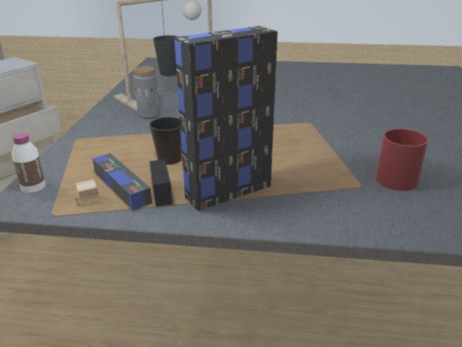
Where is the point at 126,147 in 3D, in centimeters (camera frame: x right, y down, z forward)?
(-26.3, -6.5, 113.6)

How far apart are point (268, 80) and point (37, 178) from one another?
0.523 m

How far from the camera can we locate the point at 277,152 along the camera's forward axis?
111.0 centimetres

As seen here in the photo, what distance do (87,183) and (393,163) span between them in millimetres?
626

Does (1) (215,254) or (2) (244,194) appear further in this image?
(1) (215,254)

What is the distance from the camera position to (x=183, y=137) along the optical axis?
0.850 m

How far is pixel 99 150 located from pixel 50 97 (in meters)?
2.784

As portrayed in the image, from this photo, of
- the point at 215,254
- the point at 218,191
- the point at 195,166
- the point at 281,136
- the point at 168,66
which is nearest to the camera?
the point at 195,166

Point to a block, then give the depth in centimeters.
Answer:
(87,192), 89.4 centimeters

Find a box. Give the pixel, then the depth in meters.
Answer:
(123, 181), 0.913 meters

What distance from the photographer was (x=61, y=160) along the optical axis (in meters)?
1.083

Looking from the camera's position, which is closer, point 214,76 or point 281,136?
point 214,76

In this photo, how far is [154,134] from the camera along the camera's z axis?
1018 mm

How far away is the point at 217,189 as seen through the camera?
89.0 centimetres

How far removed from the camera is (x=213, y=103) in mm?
800

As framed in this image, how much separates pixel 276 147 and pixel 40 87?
50.10 inches

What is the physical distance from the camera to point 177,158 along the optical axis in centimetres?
105.7

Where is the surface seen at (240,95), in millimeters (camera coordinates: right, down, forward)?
(18, -142, 824)

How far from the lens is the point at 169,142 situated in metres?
1.018
